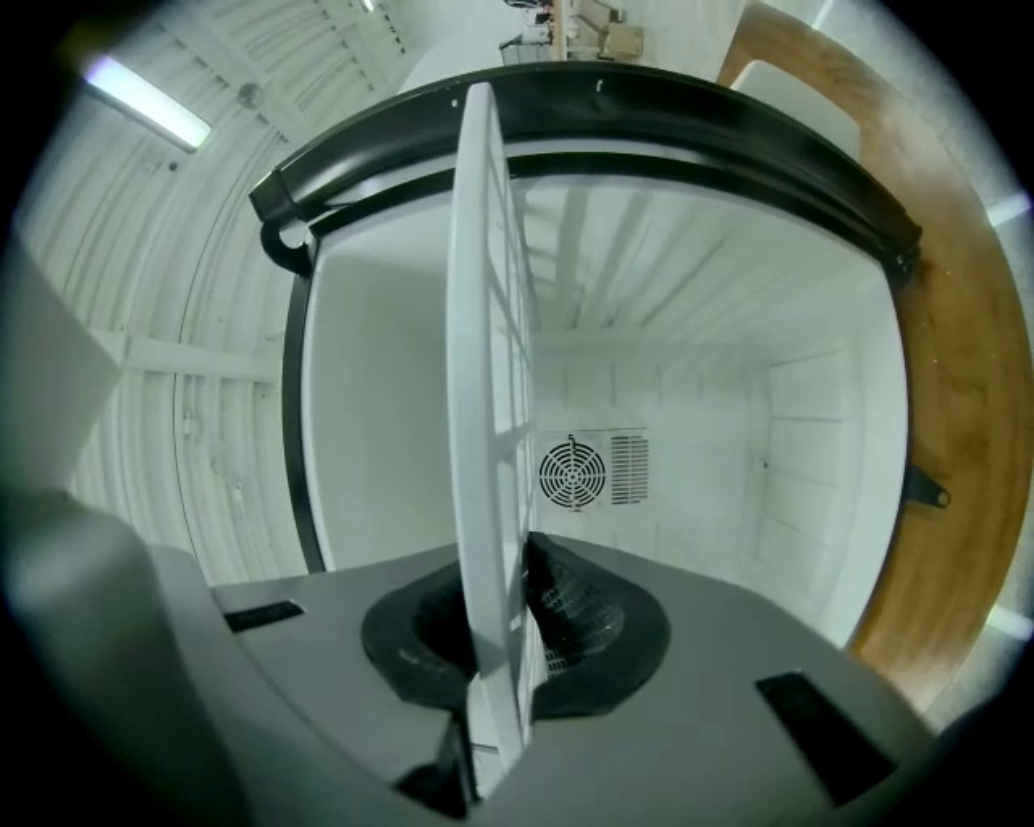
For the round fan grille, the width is 3.1 inches.
